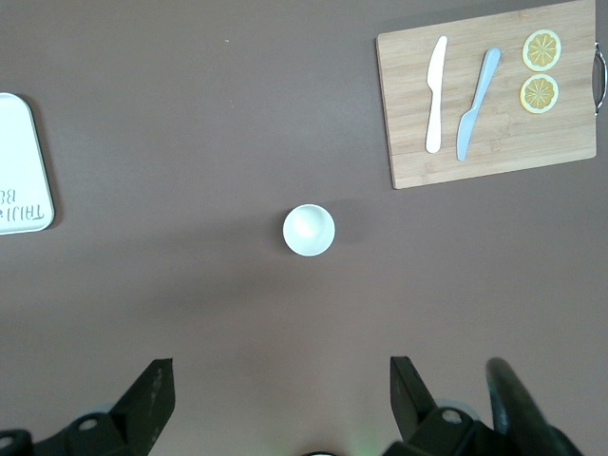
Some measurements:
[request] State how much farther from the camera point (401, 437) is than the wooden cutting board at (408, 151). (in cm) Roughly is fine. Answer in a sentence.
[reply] Along the viewing axis, point (401, 437) lies beyond the wooden cutting board at (408, 151) by 10 cm.
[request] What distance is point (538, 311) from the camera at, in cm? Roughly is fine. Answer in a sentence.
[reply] In camera coordinates, point (538, 311) has a depth of 65 cm.
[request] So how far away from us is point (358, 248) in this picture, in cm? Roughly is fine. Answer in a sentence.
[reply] Judging by eye, point (358, 248) is 63 cm from the camera.
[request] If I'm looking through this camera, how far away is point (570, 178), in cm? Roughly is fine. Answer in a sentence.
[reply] The camera sees point (570, 178) at a depth of 61 cm.
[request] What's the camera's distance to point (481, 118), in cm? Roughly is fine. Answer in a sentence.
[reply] Point (481, 118) appears at a camera distance of 58 cm.
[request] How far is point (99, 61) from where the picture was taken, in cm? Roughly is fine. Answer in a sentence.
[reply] The scene depth at point (99, 61) is 57 cm.
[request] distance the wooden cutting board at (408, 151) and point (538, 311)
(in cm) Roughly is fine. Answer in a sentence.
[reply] Measured in 3D, the distance from the wooden cutting board at (408, 151) to point (538, 311) is 38 cm.
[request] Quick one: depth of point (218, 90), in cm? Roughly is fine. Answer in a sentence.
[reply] From the viewpoint of this photo, point (218, 90) is 58 cm away.
